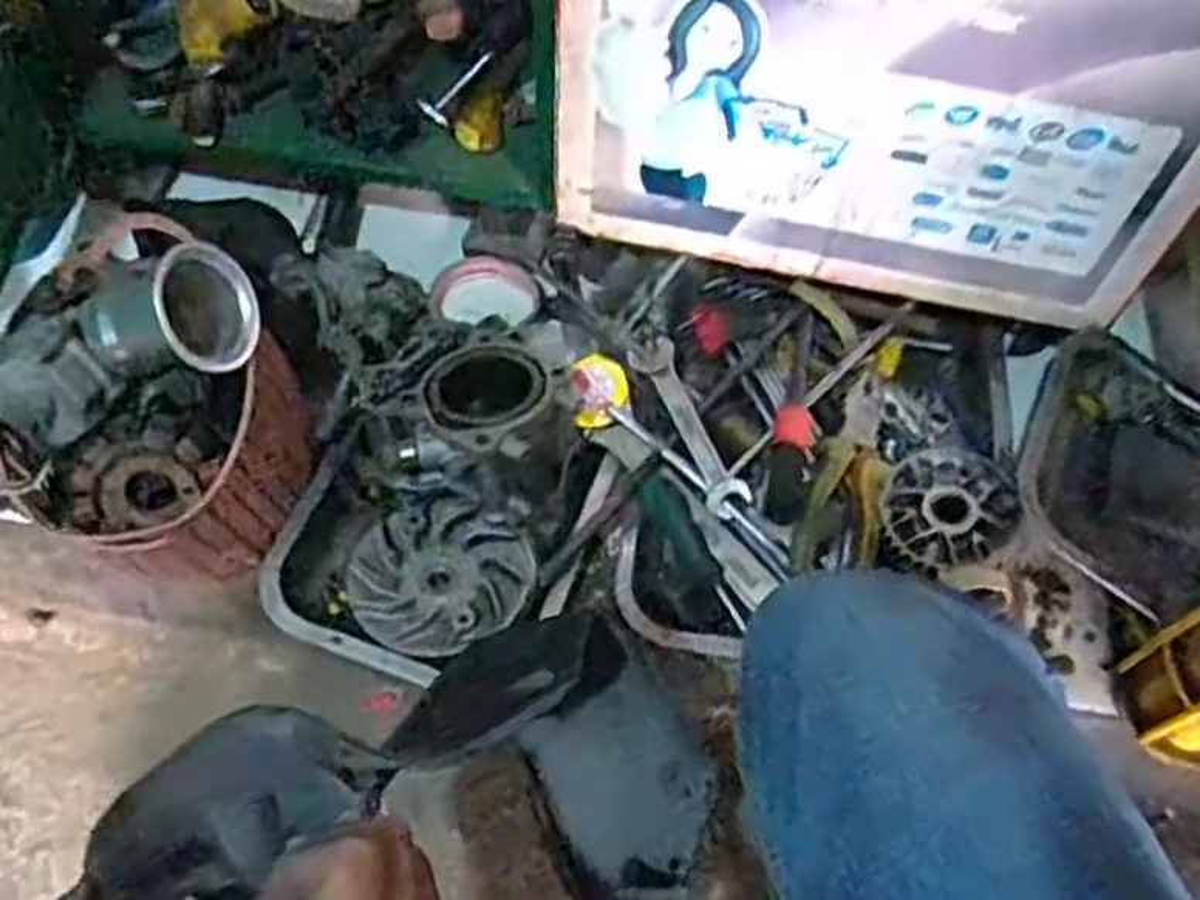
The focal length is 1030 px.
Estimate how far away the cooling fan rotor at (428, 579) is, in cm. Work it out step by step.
Opposite edges: (343, 579), (536, 579)
Actual size across the line of sight ~ 12.1 cm
Size in pixels = 536 - 343 = 193 px
Depth = focal length * actual size / size in pixels = 1030 * 12.1 / 193 = 64.6 cm
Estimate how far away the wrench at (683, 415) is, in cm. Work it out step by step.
Opposite edges: (633, 345), (728, 515)
Actual size across the line of sight ~ 13.2 cm
Size in pixels = sqrt((728 - 633)**2 + (515 - 345)**2) = 195 px
Depth = focal length * actual size / size in pixels = 1030 * 13.2 / 195 = 69.7 cm
